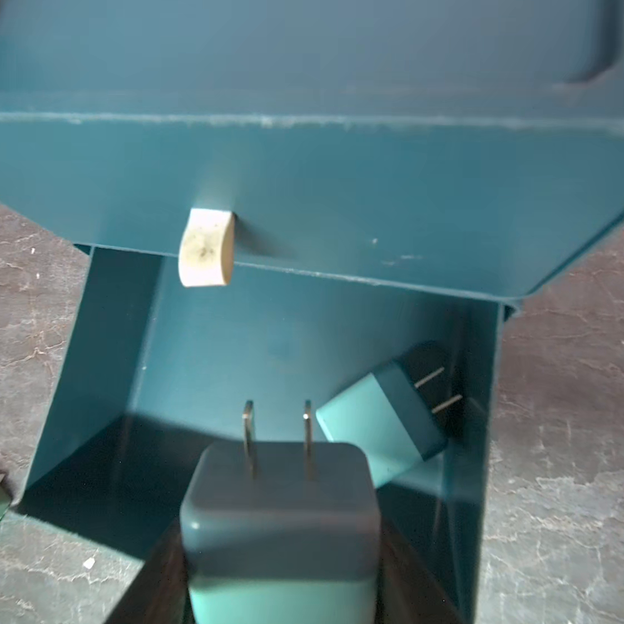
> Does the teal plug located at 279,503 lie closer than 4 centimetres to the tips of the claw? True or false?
true
